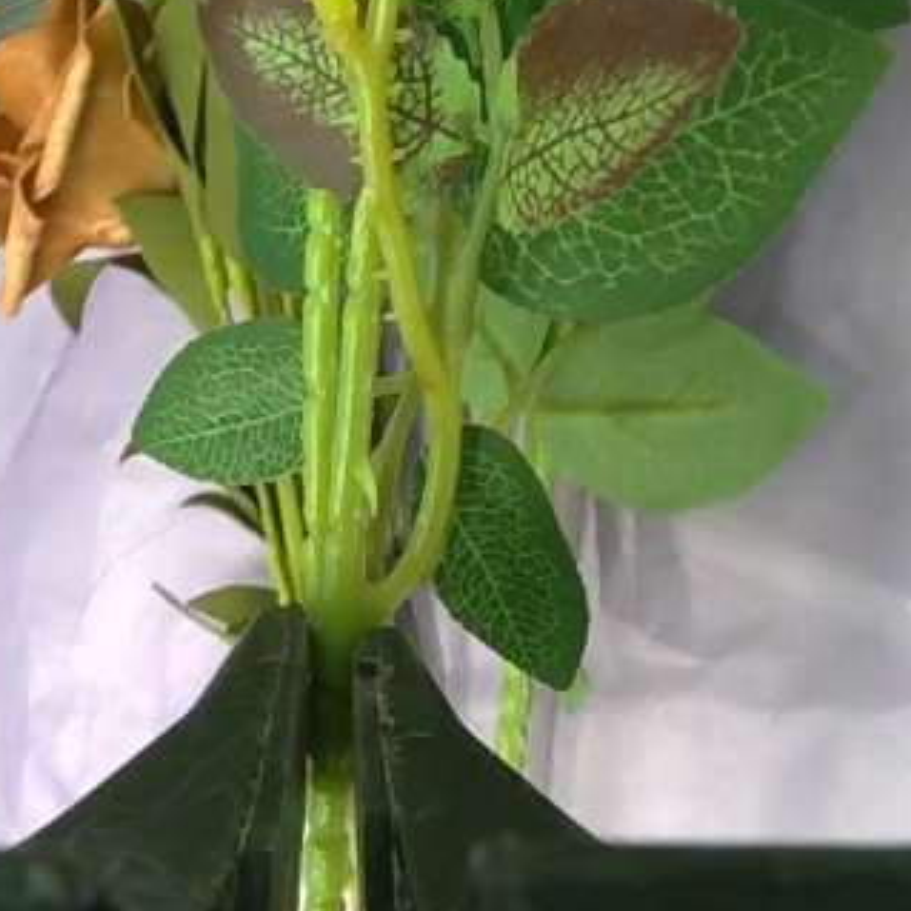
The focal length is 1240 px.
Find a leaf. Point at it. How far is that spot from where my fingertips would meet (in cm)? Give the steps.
Where the fingertips would meet: pixel (329, 652), depth ≈ 14.9 cm
Leaf: pixel (681, 409), depth ≈ 18.7 cm
Ahead = object depth - fingertip depth = 18.7 - 14.9 = 3.8 cm
Right of the fingertips ≈ 5.2 cm
Down from the fingertips ≈ -3.2 cm
Total distance = √(ahead² + right² + down²) = √(3.8² + 5.2² + (-3.2)²) = 7.2 cm
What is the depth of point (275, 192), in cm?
14.2
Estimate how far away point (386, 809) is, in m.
0.090
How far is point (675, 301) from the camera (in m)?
0.125
